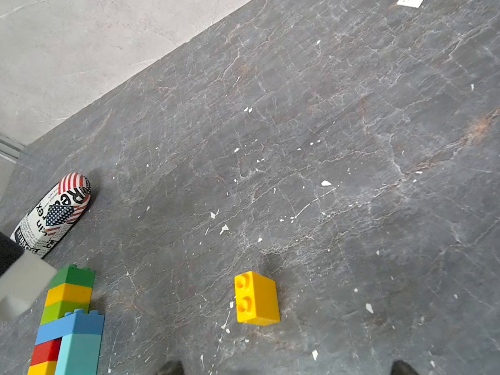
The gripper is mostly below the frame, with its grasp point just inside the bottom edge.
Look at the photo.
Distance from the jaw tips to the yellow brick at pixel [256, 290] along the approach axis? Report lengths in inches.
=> 3.7 in
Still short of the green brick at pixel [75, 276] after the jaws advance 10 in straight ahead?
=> No
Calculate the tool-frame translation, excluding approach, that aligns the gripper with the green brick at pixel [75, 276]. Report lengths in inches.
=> 10.1 in to the left, 4.5 in down
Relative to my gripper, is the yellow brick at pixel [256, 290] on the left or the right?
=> Left
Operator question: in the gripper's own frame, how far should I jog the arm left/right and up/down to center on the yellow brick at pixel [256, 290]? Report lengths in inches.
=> 1.0 in to the left, 1.8 in down
